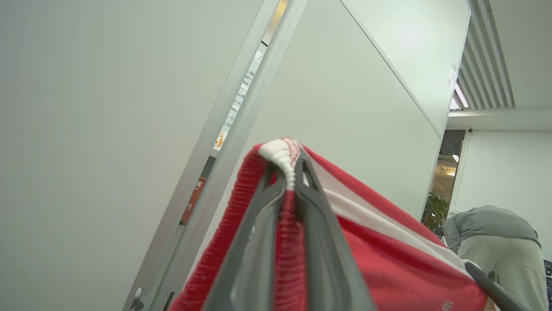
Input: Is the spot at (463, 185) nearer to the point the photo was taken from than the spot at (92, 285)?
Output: no
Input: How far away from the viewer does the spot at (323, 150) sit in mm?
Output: approx. 558 mm
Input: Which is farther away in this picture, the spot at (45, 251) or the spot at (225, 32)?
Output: the spot at (225, 32)
